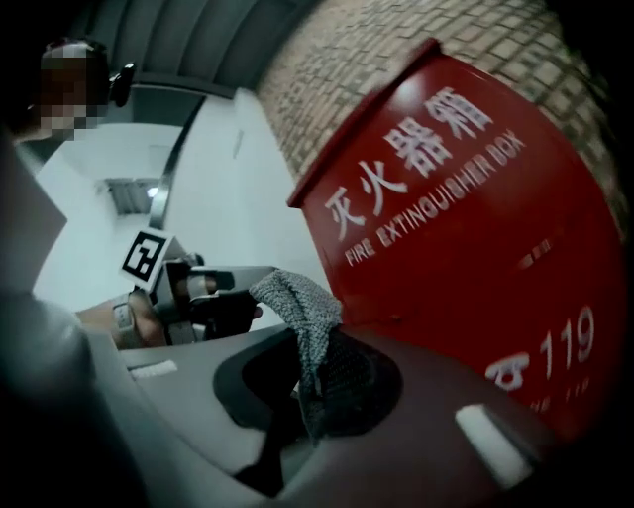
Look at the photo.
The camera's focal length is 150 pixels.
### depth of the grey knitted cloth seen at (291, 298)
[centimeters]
9.9 cm from the camera.

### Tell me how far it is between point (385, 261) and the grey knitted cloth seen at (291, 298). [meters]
Approximately 0.116 m.

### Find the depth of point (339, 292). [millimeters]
Looks like 215 mm.

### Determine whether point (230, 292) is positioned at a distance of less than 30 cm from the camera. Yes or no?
Yes

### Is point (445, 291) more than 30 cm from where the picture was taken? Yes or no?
No

